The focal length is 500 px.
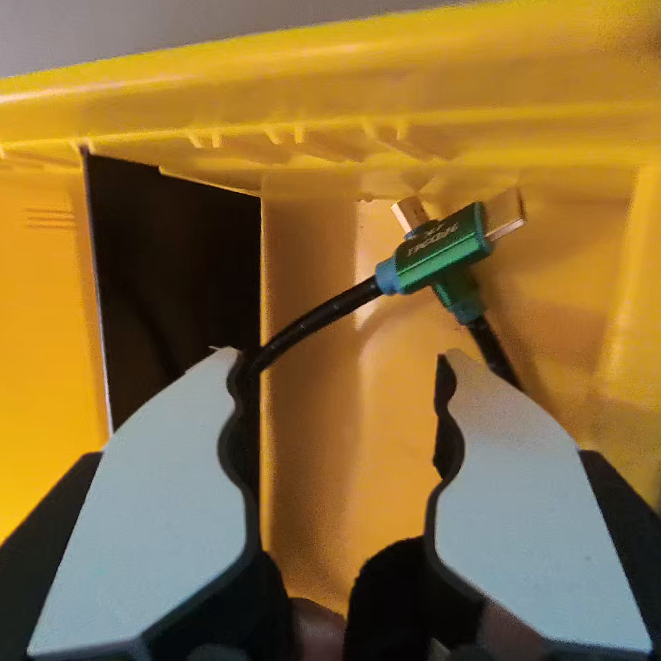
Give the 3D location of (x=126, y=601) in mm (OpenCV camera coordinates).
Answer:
(-27, 36, 63)

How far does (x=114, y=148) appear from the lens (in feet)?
0.47

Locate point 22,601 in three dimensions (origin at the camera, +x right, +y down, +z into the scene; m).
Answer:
(-0.041, 0.036, 0.063)

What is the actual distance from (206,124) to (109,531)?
83 mm

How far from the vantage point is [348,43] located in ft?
0.23

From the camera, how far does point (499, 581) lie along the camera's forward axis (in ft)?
0.21

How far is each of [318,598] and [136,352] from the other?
0.15 m

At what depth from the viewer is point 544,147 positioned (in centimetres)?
10.1

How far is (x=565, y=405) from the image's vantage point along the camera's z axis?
0.509ft

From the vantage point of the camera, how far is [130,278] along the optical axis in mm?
160

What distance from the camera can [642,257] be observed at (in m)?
0.10

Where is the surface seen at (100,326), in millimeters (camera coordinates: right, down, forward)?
(-69, 0, 154)

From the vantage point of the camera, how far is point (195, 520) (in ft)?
0.25

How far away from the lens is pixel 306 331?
0.16m
